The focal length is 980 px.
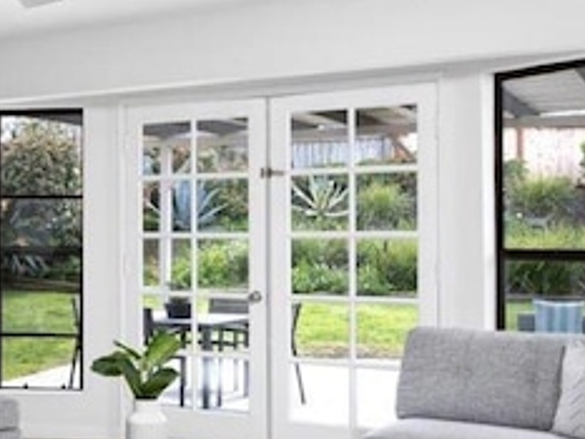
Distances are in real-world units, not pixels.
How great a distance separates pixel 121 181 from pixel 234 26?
4.04 ft

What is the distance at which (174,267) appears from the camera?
5.72m

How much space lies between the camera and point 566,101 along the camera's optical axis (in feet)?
16.4

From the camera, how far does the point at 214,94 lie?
5.58 m

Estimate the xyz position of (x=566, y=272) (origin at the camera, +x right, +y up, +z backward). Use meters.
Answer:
(1.26, -0.26, -5.01)

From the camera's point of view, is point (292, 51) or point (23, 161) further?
point (23, 161)

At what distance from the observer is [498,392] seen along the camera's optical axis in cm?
417

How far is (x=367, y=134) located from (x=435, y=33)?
711mm

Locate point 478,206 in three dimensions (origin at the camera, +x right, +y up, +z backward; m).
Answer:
(0.88, 0.06, -5.08)

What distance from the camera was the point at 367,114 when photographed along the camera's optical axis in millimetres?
5341

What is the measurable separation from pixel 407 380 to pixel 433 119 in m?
1.49

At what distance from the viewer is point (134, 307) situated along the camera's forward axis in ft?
19.0

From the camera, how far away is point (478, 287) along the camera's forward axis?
5.08 metres

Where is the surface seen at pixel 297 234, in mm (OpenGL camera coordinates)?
(12, -84, -5479)

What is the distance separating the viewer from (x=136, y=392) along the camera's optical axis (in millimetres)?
3504

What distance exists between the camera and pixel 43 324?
591 centimetres

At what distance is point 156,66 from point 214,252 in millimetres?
1110

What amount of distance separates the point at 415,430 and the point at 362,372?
140 cm

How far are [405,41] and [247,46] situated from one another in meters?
0.82
